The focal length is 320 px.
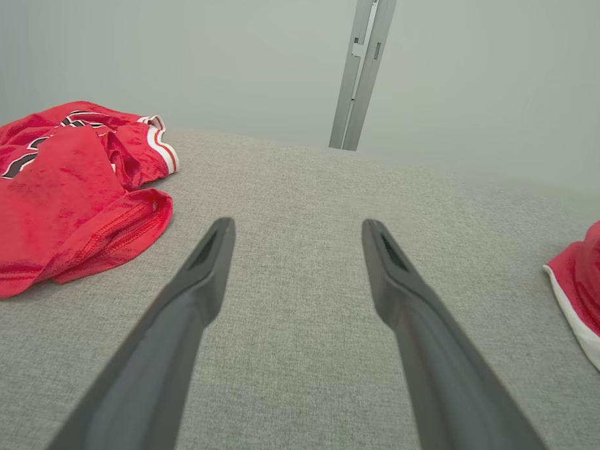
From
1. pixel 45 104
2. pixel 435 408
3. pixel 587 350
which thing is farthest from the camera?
pixel 45 104

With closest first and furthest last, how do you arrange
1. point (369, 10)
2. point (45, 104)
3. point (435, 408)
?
point (435, 408) < point (369, 10) < point (45, 104)

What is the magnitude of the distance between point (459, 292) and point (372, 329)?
0.087m

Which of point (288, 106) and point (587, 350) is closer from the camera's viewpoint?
point (587, 350)

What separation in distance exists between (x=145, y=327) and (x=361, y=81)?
782 millimetres

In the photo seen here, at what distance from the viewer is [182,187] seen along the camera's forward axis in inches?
12.79

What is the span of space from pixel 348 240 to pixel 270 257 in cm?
7.5

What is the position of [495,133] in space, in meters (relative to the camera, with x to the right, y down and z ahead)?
(0.499, -0.235, 0.814)

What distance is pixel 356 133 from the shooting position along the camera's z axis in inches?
31.90

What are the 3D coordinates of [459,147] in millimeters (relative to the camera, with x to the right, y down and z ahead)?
(416, -204, 833)

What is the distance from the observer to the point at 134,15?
651 millimetres

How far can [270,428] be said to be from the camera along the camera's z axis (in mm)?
174

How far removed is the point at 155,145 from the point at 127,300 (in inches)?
7.49

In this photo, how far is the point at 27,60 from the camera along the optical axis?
2.272ft

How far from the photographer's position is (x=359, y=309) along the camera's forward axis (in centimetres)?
23.4

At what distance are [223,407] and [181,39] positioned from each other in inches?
29.80

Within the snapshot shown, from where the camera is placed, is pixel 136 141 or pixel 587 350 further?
pixel 136 141

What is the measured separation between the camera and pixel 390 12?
656 millimetres

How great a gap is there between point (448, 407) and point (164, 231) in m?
0.255

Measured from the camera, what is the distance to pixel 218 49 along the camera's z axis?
2.279ft

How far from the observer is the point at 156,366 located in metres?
0.062

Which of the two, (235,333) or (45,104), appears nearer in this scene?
(235,333)

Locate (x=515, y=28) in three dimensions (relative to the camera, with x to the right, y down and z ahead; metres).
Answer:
(0.471, -0.429, 0.675)
